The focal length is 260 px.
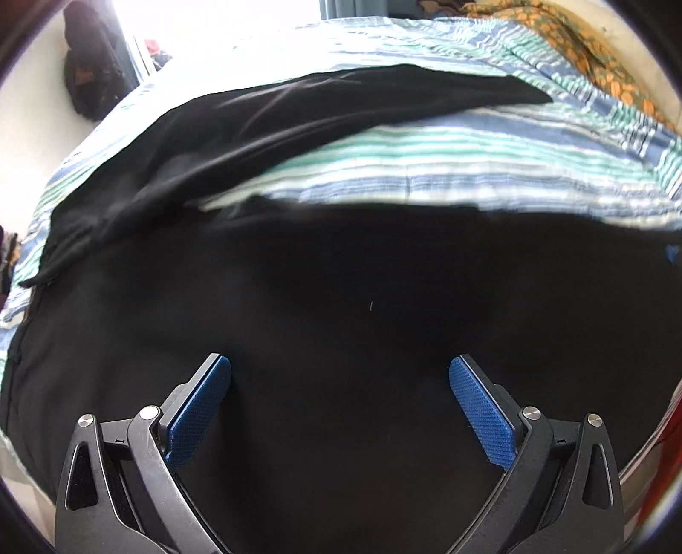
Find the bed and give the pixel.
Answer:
(426,166)

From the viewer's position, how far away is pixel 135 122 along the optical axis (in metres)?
0.447

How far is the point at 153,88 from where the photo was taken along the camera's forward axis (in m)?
0.674
